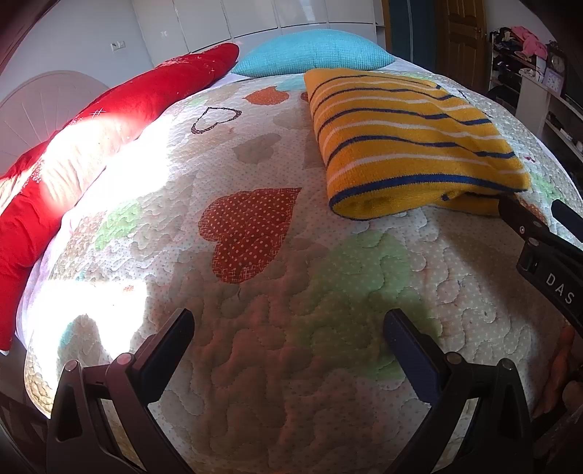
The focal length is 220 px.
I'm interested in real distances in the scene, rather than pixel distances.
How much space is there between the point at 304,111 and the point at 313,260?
26.0 centimetres

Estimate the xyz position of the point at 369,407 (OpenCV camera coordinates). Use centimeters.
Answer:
(4.0, 8.2, 8.5)

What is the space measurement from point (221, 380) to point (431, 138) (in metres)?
0.22

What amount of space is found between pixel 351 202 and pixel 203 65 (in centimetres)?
87.4

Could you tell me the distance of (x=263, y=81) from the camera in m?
0.43

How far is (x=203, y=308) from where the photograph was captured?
0.446 ft

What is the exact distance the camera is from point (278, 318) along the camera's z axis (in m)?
0.12

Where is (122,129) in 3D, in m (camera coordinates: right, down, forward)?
(-0.402, -0.275, 0.374)

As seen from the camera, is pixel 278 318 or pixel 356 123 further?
pixel 356 123

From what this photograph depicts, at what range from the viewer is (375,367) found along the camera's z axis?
0.10 m

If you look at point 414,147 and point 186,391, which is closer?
point 186,391

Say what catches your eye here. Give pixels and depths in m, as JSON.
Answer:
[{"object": "yellow knit sweater", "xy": [408, 139], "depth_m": 0.136}, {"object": "quilt", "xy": [255, 292], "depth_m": 0.137}]

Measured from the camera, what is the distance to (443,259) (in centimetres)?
12.5

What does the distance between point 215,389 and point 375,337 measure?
9.3 cm

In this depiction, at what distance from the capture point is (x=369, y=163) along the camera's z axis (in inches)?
4.99

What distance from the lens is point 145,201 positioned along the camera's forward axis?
236 millimetres

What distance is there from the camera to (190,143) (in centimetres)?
31.4

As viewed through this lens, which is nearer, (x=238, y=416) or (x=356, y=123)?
(x=238, y=416)
